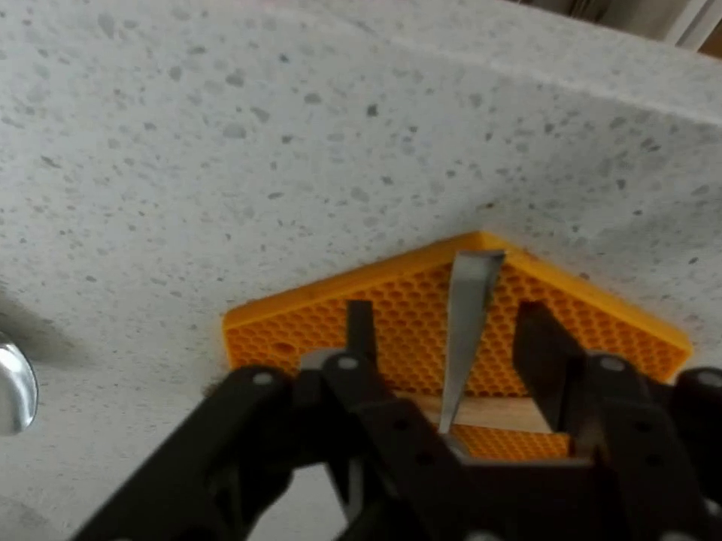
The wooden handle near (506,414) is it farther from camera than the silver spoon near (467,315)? Yes
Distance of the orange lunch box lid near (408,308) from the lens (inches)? Roughly 7.2 in from the viewpoint.
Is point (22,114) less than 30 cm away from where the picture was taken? Yes
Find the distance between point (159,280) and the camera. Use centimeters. About 18.6 cm.
